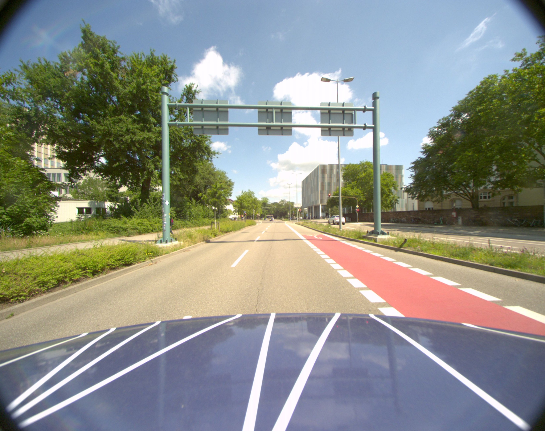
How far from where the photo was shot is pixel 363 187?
1881 inches

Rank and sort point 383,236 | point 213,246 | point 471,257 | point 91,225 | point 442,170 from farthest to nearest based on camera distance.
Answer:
point 442,170, point 91,225, point 213,246, point 383,236, point 471,257

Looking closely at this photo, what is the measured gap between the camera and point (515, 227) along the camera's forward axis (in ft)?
67.0

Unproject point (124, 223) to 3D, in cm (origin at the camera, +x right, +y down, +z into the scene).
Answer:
(-1117, 47, 1434)

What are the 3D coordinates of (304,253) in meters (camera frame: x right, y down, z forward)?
(1.31, 1.56, 8.24)

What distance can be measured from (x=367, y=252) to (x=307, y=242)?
413 cm

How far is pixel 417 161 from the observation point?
2745 centimetres

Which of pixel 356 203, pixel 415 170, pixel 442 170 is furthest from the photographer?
pixel 356 203

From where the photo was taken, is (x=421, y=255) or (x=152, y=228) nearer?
(x=421, y=255)

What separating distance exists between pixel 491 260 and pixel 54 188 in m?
30.4

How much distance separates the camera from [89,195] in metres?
46.1

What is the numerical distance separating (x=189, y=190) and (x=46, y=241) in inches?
884

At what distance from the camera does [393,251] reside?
25.0 ft

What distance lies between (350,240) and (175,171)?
17452mm

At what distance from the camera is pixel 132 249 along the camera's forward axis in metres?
6.77

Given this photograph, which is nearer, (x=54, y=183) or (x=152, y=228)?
(x=152, y=228)

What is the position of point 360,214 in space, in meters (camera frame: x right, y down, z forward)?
(22.12, -0.68, 48.63)

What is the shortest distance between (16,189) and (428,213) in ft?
141

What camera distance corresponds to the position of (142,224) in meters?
15.8

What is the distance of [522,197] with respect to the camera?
25.6m

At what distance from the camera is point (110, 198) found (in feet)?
149

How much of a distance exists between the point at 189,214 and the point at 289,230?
1308 cm

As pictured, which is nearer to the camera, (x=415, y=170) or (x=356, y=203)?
(x=415, y=170)
